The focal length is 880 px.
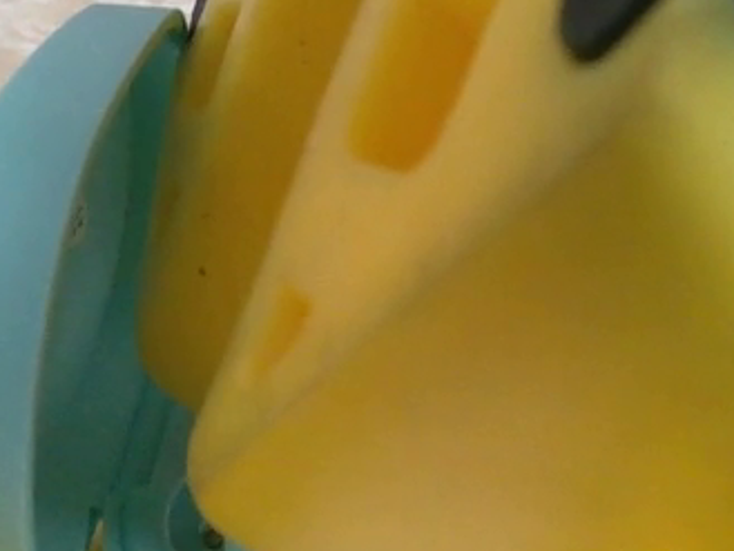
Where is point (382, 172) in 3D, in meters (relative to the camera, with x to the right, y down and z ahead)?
(0.001, -0.005, 0.041)

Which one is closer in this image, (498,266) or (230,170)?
(498,266)

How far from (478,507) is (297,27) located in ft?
0.14

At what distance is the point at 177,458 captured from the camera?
0.255ft

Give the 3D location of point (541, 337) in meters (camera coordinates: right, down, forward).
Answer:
(0.006, 0.002, 0.033)

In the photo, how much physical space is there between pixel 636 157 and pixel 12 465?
0.04m

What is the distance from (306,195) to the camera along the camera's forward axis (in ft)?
0.16

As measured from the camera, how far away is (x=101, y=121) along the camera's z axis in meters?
0.06

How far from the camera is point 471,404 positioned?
0.04m

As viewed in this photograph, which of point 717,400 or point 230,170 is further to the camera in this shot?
point 230,170

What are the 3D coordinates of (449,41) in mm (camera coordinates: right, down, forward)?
(4, -12, 43)

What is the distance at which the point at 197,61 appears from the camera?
0.08 metres

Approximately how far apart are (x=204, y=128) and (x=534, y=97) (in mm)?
45

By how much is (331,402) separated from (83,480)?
4.0 cm

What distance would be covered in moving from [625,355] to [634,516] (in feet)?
0.04

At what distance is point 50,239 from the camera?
0.163 ft

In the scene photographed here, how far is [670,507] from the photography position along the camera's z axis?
3.8 cm

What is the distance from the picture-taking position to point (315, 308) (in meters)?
0.04

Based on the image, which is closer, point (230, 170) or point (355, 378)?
point (355, 378)

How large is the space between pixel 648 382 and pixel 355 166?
0.02 meters

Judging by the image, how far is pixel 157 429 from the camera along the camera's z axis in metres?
0.08
